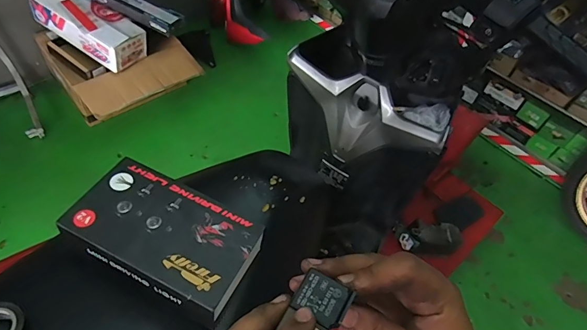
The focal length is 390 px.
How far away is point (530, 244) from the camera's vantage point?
171.0 centimetres

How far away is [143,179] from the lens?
51.3 centimetres

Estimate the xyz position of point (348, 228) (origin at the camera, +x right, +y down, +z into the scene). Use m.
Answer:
(0.165, 0.193, 1.177)

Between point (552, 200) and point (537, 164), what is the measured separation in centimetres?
19.3

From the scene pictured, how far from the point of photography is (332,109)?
93.3 centimetres

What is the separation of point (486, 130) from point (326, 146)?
51.84 inches

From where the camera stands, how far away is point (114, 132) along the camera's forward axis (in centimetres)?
185.7

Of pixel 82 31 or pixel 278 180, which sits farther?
pixel 82 31

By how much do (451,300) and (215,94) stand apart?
1.80 meters

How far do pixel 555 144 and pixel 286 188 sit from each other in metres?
1.70

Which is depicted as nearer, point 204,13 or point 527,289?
point 527,289

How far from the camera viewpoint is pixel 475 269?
1.59 m

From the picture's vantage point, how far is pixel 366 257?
26.9 centimetres

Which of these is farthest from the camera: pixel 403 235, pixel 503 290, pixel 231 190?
pixel 503 290

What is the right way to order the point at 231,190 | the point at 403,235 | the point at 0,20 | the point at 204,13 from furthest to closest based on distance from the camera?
1. the point at 204,13
2. the point at 0,20
3. the point at 403,235
4. the point at 231,190

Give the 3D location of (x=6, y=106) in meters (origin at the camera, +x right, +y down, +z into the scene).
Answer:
(-1.429, -0.289, 1.913)

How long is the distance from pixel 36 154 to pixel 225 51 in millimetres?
1133

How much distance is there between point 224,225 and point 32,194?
1.58m

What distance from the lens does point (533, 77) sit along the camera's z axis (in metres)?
1.74

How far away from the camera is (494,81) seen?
6.162 ft

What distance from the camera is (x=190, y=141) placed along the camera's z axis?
1840mm

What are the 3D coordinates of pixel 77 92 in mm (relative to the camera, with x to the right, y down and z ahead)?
(-951, -319, 1700)

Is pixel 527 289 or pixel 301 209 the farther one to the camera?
pixel 527 289
